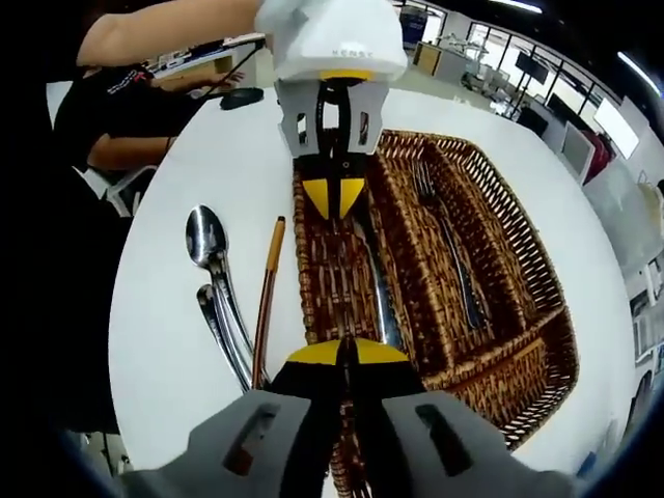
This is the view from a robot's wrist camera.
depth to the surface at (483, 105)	2843 mm
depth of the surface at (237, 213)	218 mm
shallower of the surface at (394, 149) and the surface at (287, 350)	the surface at (287, 350)
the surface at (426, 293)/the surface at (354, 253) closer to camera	the surface at (426, 293)
